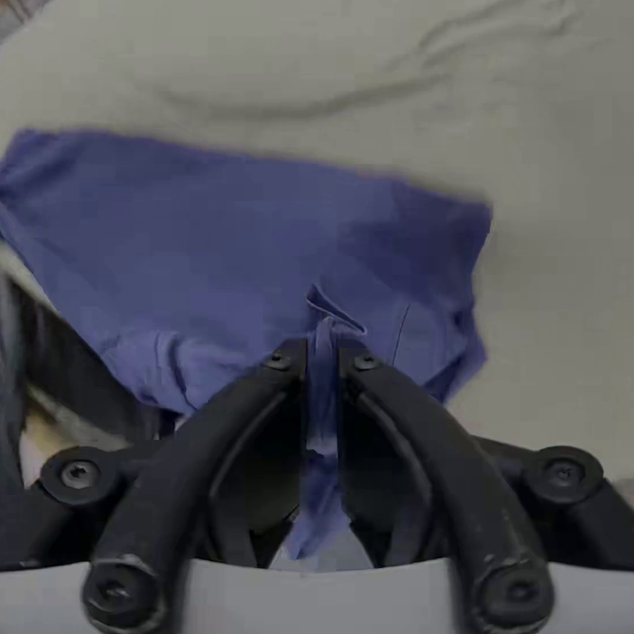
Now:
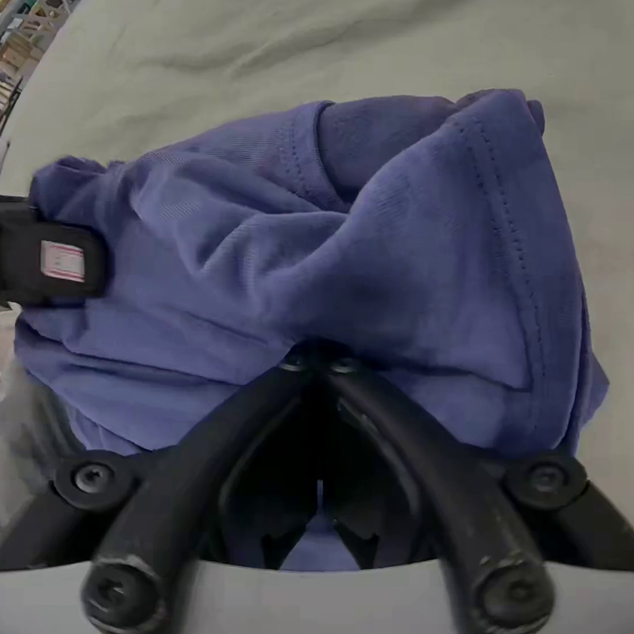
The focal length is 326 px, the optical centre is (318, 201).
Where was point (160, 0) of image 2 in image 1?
[159, 22]
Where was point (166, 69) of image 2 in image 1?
[156, 86]
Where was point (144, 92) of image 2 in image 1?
[136, 96]
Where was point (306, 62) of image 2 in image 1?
[247, 116]
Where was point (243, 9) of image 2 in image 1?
[219, 63]
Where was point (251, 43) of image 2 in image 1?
[218, 91]
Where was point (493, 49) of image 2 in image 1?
[348, 134]
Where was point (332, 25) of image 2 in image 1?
[269, 96]
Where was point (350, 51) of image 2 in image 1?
[272, 116]
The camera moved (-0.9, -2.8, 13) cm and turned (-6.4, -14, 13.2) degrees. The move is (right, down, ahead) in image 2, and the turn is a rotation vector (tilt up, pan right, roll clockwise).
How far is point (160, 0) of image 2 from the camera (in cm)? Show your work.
Match in image 1: (159, 22)
Lens distortion: too large to triangulate
Estimated depth ≈ 34.6 cm
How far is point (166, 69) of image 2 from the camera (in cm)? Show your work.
Match in image 1: (156, 86)
Lens distortion: too large to triangulate
Estimated depth ≈ 25.0 cm
